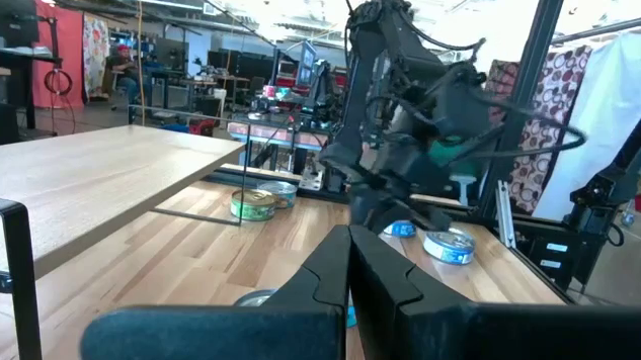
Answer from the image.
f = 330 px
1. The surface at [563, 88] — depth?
9.7ft
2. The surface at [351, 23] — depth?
2.0ft
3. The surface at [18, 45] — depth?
11.0ft
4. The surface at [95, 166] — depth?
1.1ft
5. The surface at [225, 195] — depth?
2.3ft
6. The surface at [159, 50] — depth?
14.1ft
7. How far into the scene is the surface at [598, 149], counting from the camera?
7.7ft
